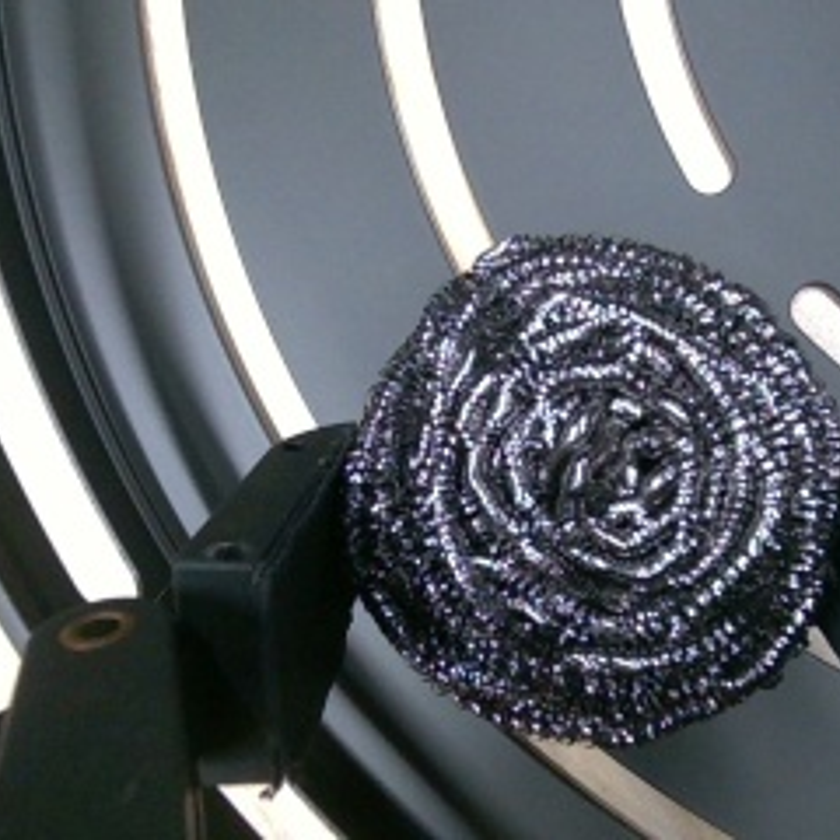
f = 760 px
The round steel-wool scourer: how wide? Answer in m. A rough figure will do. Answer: 0.05 meters
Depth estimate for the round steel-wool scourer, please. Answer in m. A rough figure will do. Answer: 0.07 meters
